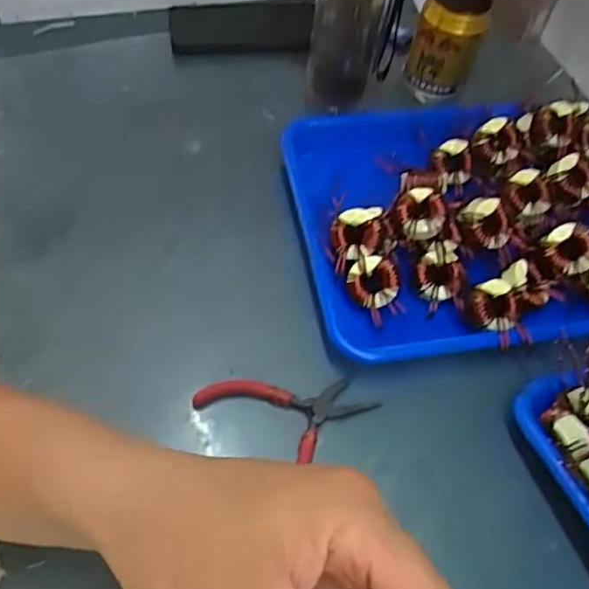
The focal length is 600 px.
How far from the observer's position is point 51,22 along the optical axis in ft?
2.175

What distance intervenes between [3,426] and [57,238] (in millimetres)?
283

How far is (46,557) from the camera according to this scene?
349 mm

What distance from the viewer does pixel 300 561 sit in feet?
0.649

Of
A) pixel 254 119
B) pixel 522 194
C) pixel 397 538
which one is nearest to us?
pixel 397 538

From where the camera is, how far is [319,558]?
198 millimetres

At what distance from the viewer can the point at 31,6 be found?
64.4 centimetres

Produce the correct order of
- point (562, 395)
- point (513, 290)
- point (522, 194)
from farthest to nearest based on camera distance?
point (522, 194), point (513, 290), point (562, 395)

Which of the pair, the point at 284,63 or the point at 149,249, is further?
the point at 284,63

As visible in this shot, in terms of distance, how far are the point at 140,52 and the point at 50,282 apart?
310mm

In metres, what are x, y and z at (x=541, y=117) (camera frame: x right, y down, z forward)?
(0.220, -0.158, 0.552)

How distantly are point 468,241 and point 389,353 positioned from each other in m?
0.125

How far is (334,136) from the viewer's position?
0.553 metres

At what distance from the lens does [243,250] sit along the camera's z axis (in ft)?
1.691

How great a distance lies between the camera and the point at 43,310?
45.6 cm

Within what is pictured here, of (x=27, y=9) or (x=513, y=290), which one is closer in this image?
(x=513, y=290)

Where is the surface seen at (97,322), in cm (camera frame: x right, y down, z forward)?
(-15.2, 2.1, 45.9)

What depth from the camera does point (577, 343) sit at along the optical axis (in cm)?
45.1

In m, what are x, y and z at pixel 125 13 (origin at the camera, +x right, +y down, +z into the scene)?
(-0.192, -0.318, 0.684)

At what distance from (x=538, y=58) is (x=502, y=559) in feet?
1.799

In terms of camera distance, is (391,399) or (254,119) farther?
(254,119)

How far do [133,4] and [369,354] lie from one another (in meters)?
0.510

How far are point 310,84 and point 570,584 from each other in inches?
18.82
